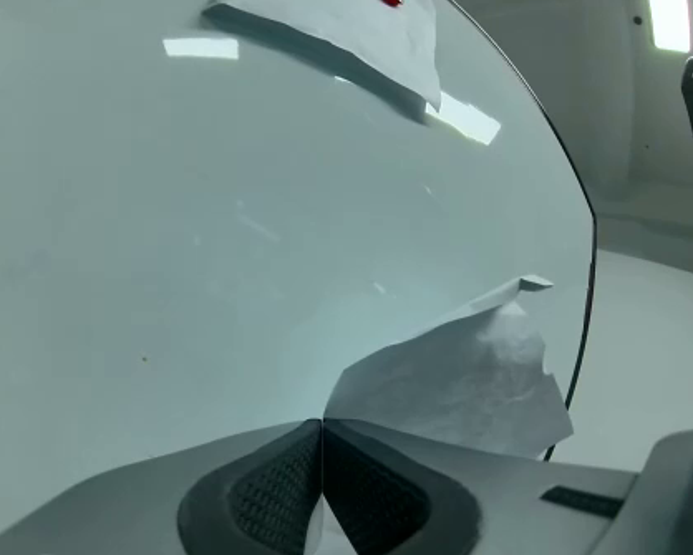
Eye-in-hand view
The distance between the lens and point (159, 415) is 9 cm.
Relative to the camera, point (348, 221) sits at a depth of 15 cm.
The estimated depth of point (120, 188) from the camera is 9 cm.
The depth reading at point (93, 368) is 8 cm.
